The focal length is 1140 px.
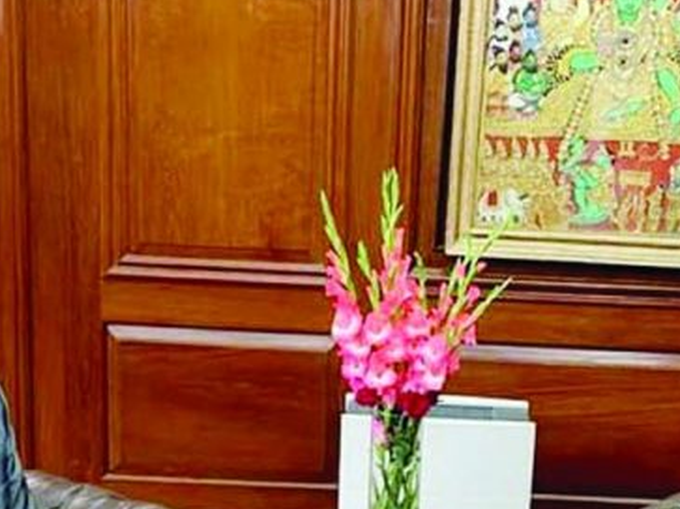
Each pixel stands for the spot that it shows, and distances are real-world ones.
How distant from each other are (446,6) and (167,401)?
1.32 m

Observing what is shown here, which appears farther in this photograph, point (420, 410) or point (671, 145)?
point (671, 145)

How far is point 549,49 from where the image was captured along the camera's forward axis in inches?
119

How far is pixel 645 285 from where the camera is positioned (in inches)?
122

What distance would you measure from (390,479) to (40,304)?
1431mm

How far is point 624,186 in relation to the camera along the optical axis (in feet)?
10.0

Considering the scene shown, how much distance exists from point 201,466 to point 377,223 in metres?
0.85

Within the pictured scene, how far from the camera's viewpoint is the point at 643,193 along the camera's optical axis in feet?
10.0

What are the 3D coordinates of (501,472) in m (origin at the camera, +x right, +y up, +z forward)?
(0.41, -0.55, 2.83)

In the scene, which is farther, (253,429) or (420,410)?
(253,429)

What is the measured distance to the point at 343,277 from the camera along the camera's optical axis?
2164 mm

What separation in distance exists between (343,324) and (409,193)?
1.12 meters

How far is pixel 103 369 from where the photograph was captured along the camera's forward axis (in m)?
3.23

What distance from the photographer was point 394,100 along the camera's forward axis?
10.2 feet

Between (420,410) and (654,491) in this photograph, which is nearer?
(420,410)

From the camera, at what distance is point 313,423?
3.18 m

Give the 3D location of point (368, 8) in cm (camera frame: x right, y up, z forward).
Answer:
(8, 64, 307)

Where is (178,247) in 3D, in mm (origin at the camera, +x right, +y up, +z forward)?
(-434, 13, 3179)

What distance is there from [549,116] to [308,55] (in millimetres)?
660

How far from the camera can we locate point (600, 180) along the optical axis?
10.0 ft

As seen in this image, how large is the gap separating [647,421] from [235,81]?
146cm
